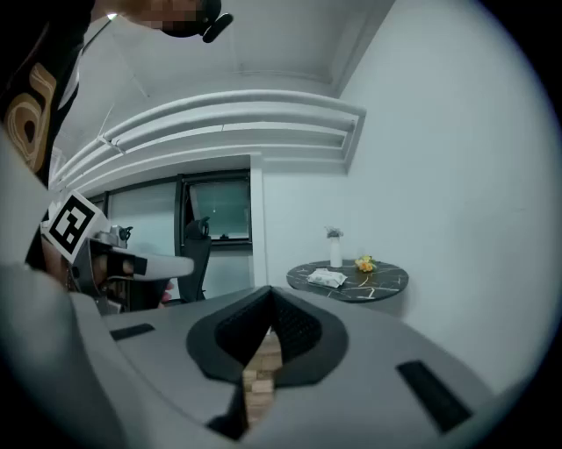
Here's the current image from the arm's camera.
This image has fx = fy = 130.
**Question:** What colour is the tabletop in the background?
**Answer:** Black with pale veins

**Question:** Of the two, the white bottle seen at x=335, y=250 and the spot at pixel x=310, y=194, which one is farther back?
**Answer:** The spot at pixel x=310, y=194

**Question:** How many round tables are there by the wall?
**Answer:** There is one round table by the wall.

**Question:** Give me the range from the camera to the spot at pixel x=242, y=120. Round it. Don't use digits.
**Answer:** Ninety-nine centimetres

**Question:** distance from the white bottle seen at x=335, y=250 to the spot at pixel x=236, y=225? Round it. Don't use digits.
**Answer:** One hundred twenty centimetres

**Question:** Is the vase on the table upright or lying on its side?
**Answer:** Upright

